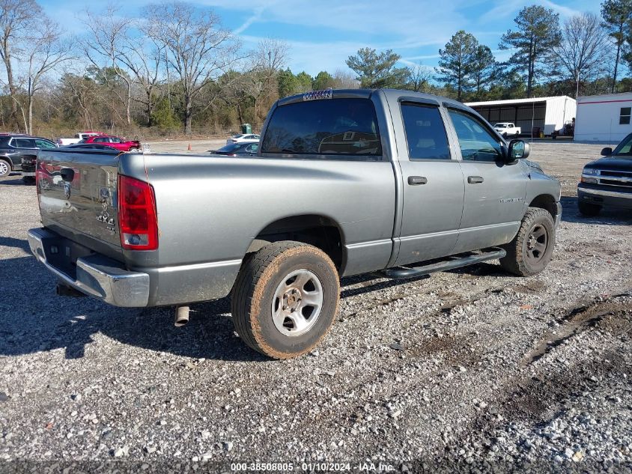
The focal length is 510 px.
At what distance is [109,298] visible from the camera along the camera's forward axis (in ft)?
10.1

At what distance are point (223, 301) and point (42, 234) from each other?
172 cm

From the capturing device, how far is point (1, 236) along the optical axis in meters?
8.06

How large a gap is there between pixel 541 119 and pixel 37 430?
61483 millimetres

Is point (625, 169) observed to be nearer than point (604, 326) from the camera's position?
No

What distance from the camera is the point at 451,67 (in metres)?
78.1

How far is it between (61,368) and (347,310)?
2.42 m

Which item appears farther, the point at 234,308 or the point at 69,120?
the point at 69,120

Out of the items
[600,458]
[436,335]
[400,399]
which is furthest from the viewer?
[436,335]

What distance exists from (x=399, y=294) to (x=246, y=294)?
229 centimetres

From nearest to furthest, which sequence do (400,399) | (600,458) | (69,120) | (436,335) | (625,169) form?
(600,458) < (400,399) < (436,335) < (625,169) < (69,120)

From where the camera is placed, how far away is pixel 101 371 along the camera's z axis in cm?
355

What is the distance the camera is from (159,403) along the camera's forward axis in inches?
124

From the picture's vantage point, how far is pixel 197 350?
12.9 feet

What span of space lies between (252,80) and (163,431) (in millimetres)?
73184

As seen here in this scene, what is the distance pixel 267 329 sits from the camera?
3.51 metres

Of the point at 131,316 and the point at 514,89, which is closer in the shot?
the point at 131,316

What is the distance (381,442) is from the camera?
2775 mm

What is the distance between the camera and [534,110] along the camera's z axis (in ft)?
180

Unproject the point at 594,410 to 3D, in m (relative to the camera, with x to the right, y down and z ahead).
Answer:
(1.68, 1.05, 3.08)

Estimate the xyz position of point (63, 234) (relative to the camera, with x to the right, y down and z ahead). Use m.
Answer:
(-1.92, -0.02, 3.88)

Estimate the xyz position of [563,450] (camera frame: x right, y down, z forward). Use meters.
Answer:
(1.31, 1.13, 2.70)

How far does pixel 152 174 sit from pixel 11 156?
20044 mm
